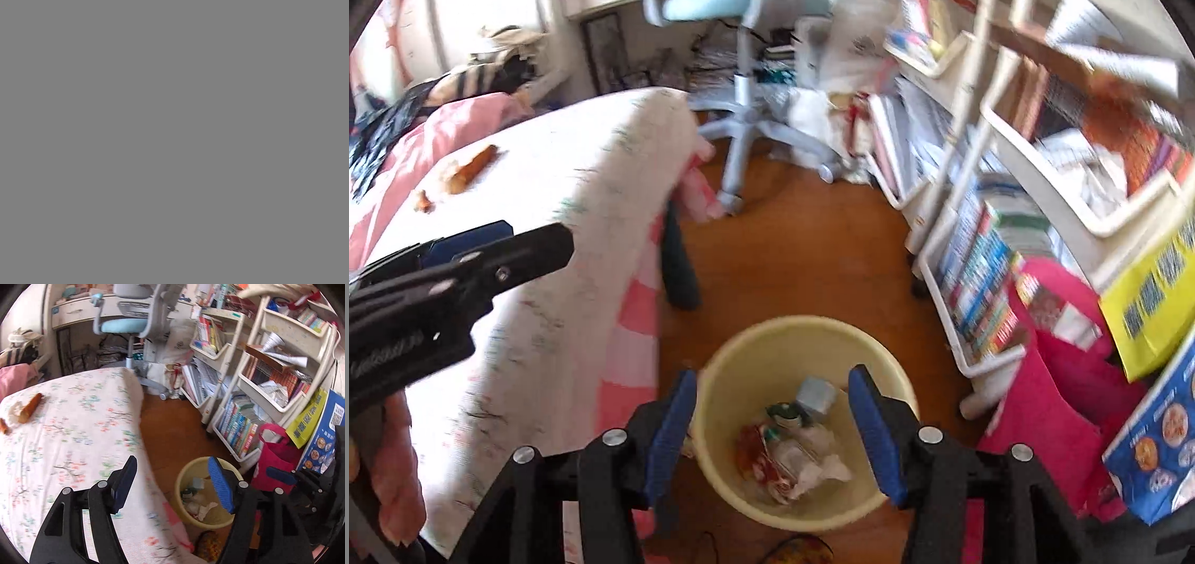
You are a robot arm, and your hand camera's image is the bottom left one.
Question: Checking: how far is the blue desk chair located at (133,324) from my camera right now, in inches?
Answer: 18.5 inches

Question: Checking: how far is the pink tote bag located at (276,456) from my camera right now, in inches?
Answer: 13.1 inches

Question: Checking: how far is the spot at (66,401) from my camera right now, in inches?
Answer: 8.3 inches

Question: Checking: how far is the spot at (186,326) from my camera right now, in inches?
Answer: 25.7 inches

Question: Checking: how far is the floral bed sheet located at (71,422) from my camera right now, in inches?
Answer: 7.0 inches

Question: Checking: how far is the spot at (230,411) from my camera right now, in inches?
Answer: 24.4 inches

